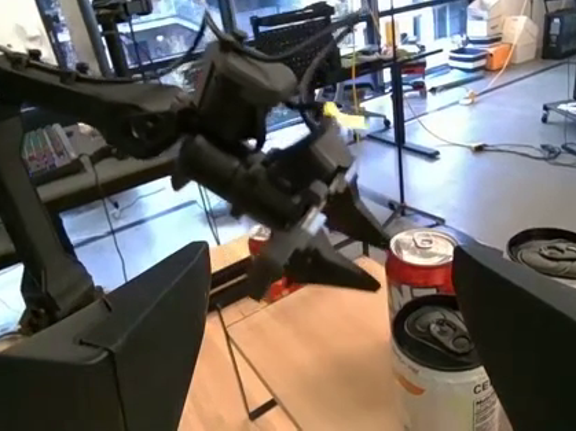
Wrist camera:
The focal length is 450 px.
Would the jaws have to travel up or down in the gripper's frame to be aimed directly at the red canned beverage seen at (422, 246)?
down
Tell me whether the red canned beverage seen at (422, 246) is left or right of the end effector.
right
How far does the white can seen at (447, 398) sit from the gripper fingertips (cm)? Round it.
approx. 15 cm
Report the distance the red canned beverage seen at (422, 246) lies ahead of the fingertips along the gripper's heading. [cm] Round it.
approx. 22 cm
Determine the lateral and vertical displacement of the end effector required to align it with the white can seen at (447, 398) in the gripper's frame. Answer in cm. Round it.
right 6 cm, down 12 cm
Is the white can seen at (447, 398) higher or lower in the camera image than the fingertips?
lower
